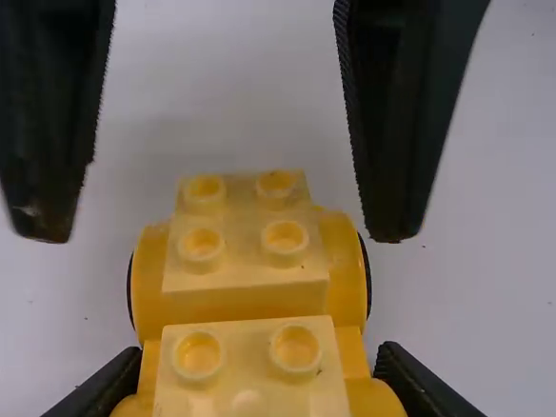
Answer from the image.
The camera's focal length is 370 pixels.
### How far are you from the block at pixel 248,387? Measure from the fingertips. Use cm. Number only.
3.4

